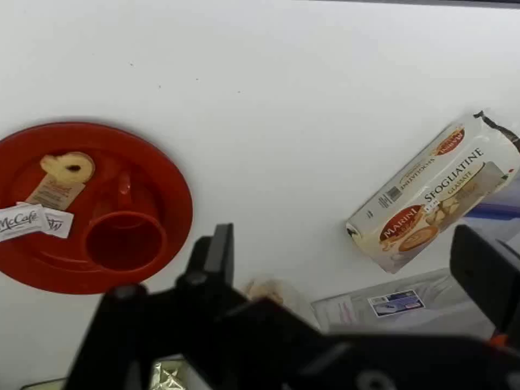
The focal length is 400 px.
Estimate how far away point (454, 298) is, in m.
0.720
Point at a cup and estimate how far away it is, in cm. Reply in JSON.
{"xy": [123, 244], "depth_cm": 50.7}
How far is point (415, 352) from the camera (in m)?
0.091
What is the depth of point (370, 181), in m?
0.591
